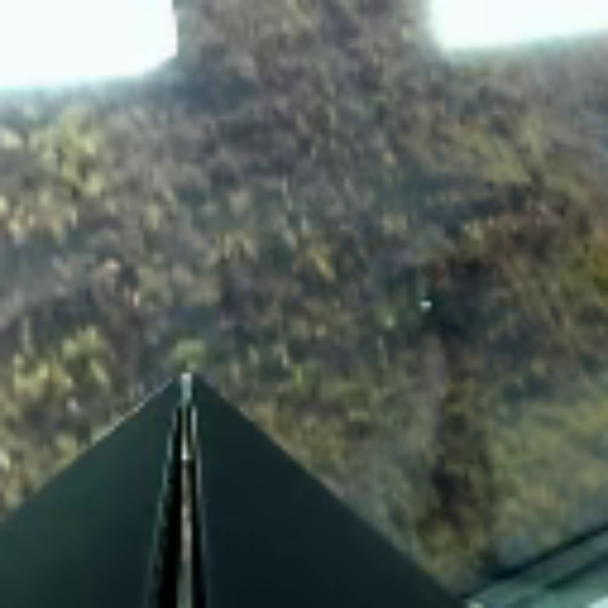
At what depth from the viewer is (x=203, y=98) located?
1.595 feet

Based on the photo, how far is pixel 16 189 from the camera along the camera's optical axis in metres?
0.44

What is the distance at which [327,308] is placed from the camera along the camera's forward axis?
0.53 metres

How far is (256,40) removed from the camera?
1.651 feet

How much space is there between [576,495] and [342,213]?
21.0cm

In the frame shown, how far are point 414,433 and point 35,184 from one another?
0.730 feet

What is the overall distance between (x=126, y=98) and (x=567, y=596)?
34.8 centimetres

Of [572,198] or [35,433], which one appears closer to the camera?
[35,433]

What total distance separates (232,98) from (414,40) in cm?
11.2

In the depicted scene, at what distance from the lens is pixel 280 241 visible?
1.674ft

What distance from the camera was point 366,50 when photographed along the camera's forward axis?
1.774 feet

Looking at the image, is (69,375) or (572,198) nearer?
(69,375)

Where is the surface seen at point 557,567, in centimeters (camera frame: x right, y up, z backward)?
(12.9, -13.5, -61.5)

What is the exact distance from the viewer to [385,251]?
54.7 centimetres

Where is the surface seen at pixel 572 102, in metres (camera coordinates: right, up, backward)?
(0.142, 0.107, -0.625)

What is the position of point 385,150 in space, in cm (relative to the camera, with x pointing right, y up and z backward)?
(3.8, 7.2, -54.7)

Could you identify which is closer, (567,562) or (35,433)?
(35,433)

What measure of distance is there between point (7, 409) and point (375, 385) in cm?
18.2

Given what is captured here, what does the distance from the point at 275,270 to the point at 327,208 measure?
4.1 centimetres

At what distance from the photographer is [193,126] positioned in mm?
484

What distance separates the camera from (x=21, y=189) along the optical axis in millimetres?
437
